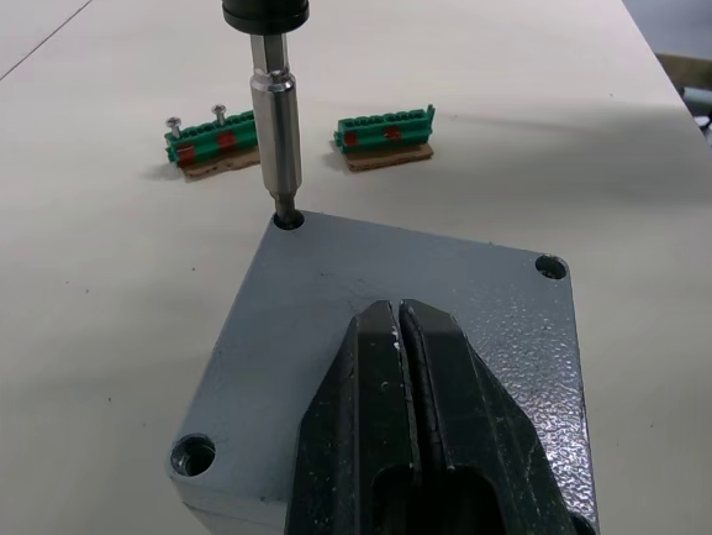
Find the depth of pixel 564,324.
10.7 cm
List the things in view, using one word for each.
Screwdriver, box, gripper, screws, holders, cardboard, table
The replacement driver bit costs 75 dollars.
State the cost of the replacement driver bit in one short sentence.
The replacement driver bit costs 75 dollars.
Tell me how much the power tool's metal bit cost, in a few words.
Can't tell from the photo.
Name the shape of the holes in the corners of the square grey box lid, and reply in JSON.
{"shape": "round", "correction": "The lid is grey, but its outline is a four-sided plate seen at an angle, so square can't be confirmed."}
Ranking the grey lid near 362,293 and pixel 586,455 by distance from the camera, which comes out farther?
the grey lid near 362,293
